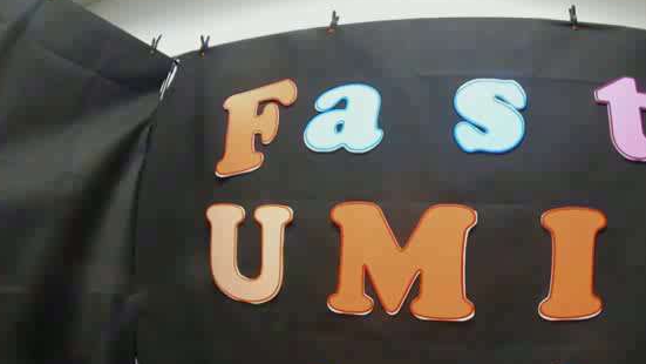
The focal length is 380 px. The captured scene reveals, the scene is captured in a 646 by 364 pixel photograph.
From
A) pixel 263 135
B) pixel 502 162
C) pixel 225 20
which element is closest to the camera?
pixel 502 162

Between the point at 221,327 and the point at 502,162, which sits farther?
the point at 221,327

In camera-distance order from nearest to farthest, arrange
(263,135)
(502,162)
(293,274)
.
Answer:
1. (502,162)
2. (293,274)
3. (263,135)

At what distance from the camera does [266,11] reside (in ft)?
5.94

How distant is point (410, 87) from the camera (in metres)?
1.02

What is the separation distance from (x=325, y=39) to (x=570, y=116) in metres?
0.83

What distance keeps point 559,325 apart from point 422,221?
1.409 feet

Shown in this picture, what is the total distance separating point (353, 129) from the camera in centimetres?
105.1

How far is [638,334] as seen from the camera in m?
0.58

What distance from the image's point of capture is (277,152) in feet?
3.72

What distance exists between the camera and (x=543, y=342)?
26.57 inches

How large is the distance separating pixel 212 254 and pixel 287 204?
298 millimetres

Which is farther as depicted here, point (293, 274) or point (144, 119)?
point (144, 119)

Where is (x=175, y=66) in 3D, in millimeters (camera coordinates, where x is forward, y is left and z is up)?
(1545, 687, 572)

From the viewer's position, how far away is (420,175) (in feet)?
3.03

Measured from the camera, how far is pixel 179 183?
1.25 metres

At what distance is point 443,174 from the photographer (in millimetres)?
900

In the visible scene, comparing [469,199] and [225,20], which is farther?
[225,20]

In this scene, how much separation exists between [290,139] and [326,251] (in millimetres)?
397

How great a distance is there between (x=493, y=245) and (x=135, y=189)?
116.4 cm

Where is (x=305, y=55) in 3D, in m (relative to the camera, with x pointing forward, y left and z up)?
(1.244, 0.084, 0.481)

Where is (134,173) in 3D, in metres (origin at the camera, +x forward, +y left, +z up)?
(1.267, 0.692, 0.051)

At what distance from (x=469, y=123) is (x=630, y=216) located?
0.48 metres
